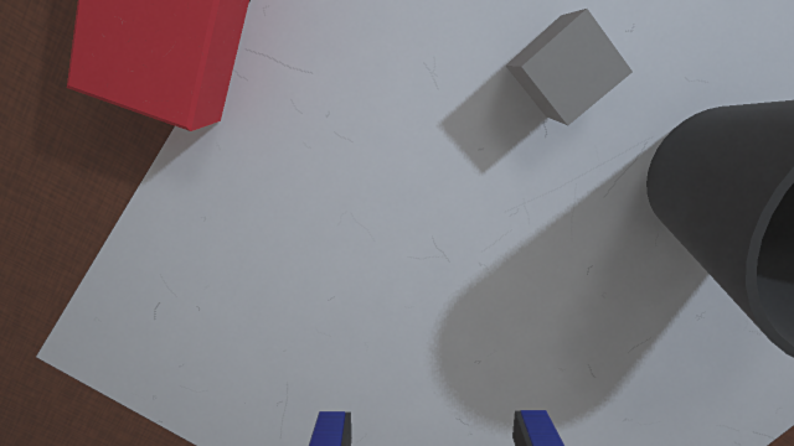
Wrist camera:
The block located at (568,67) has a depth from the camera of 0.168 m.
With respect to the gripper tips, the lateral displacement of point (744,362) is 0.167 m to the right.
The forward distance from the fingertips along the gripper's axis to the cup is 0.029 m.
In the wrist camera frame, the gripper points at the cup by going up.
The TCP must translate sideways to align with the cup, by 0.090 m to the right.
